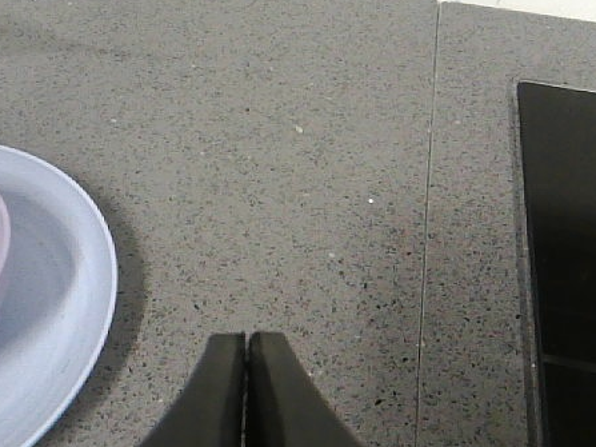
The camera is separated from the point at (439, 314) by 370 mm.
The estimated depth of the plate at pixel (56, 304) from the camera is 344 mm.
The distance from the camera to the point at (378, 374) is 342 mm.
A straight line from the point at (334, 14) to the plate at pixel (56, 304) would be 342 mm long.
